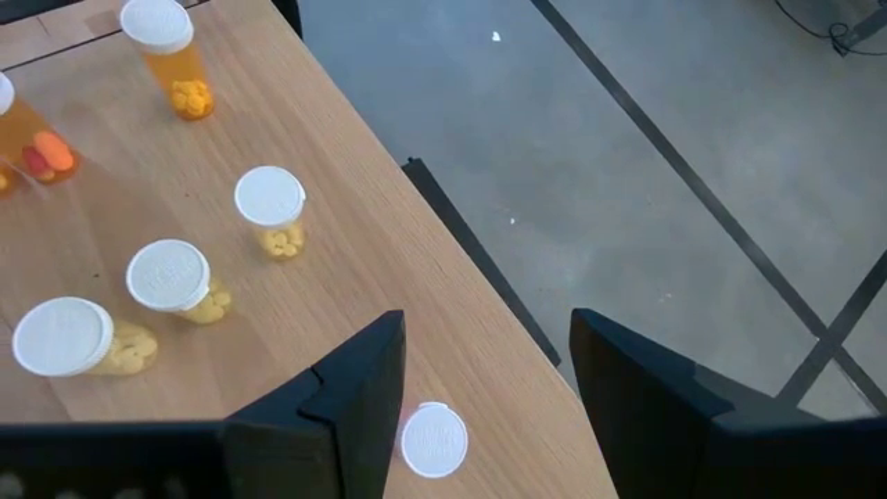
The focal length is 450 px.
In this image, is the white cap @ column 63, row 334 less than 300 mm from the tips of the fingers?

Yes.

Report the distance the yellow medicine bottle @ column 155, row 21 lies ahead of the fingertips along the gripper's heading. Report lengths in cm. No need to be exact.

12 cm.

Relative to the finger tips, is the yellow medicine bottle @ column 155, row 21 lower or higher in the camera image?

Higher.

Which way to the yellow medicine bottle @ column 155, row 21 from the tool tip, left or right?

Left.

